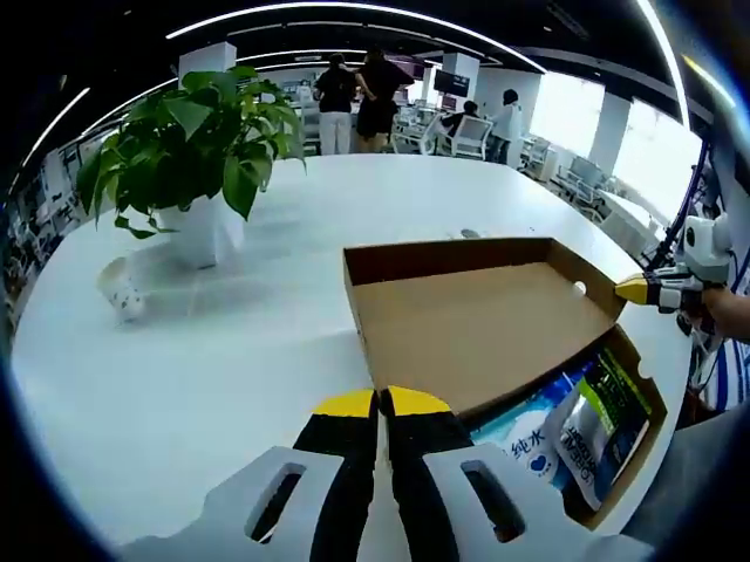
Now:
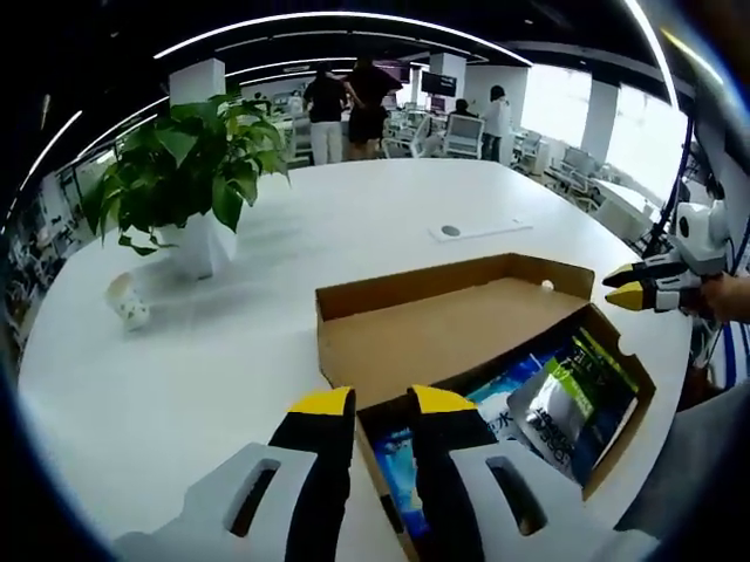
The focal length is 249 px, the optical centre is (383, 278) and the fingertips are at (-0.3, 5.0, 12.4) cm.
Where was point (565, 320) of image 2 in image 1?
[595, 341]
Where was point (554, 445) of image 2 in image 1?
[581, 464]
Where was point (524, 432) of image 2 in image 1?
[558, 452]
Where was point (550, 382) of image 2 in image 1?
[580, 402]
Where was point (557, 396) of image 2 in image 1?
[585, 416]
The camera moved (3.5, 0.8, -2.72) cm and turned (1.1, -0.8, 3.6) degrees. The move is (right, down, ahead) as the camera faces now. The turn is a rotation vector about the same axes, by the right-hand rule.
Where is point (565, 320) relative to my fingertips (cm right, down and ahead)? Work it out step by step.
Same point in image 1: (595, 341)
Lens distortion: too large to triangulate
Depth by eye: about 20.6 cm
Right of the camera: about 19.1 cm
Down from the camera: about 4.4 cm
From the fingertips = (right, down, depth) - fingertips = (19.1, 4.4, 20.6) - (-0.3, 5.0, 12.4) = (19.4, -0.6, 8.2) cm
Between the fingers? no
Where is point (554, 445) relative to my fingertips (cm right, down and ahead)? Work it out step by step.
Same point in image 1: (581, 464)
Lens distortion: too large to triangulate
Depth by eye: about 12.7 cm
Right of the camera: about 13.7 cm
Down from the camera: about 13.3 cm
From the fingertips = (right, down, depth) - fingertips = (13.7, 13.3, 12.7) - (-0.3, 5.0, 12.4) = (14.0, 8.3, 0.3) cm
Between the fingers? no
